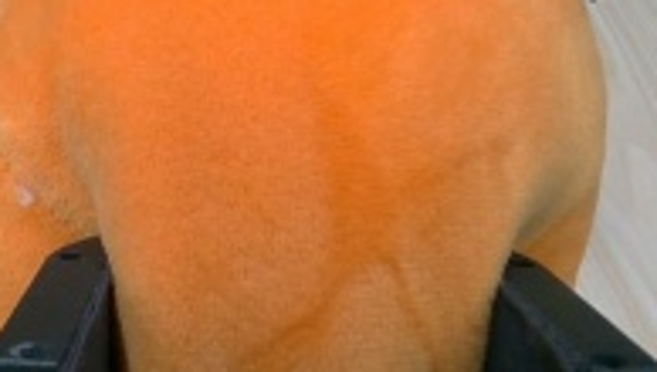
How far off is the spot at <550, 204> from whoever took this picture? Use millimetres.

~100 mm.

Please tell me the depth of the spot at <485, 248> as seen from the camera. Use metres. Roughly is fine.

~0.09 m.

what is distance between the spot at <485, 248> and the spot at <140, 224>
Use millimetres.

~39 mm.

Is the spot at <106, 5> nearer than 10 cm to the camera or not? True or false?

True.

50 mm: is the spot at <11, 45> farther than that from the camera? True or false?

True.

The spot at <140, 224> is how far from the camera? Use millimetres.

~80 mm.

